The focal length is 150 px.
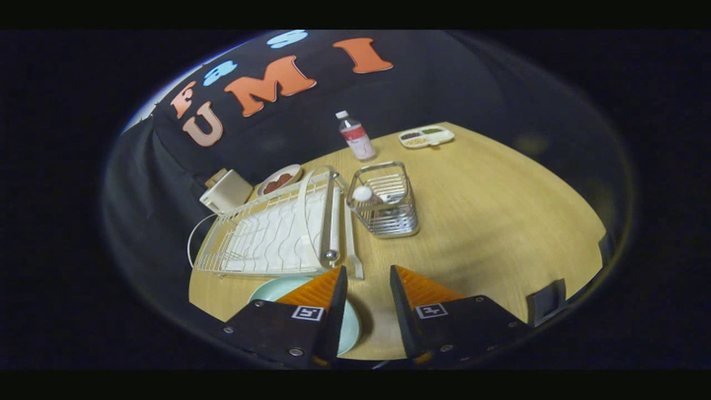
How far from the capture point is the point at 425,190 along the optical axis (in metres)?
0.275

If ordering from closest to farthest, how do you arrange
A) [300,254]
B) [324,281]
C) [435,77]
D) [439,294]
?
[439,294], [324,281], [300,254], [435,77]

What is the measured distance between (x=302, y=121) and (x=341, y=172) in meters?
0.331

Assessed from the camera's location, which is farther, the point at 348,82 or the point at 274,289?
the point at 348,82

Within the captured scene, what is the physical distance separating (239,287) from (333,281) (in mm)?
332

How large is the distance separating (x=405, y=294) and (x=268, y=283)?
0.807ft

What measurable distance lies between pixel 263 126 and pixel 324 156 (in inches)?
13.24

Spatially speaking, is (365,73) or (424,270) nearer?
(424,270)

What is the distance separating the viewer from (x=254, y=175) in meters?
0.690

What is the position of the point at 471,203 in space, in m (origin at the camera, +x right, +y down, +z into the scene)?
(0.203, 0.011, 0.214)

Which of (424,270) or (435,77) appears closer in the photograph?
(424,270)

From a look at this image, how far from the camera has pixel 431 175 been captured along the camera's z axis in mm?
295

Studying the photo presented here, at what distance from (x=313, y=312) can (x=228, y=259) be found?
1.569ft

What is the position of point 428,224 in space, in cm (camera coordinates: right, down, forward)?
(11.9, 4.4, 22.8)

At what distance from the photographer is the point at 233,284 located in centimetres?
26.2

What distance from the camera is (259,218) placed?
427 mm

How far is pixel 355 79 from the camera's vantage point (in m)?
0.484

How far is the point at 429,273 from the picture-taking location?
0.579ft

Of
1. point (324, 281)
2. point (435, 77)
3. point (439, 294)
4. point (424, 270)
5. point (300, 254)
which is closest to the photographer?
point (439, 294)

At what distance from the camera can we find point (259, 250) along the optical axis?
1.053ft

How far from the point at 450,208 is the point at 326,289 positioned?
23.2cm

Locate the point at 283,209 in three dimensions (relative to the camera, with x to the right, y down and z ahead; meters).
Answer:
(-0.208, 0.033, 0.407)

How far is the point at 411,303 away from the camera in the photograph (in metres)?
0.076
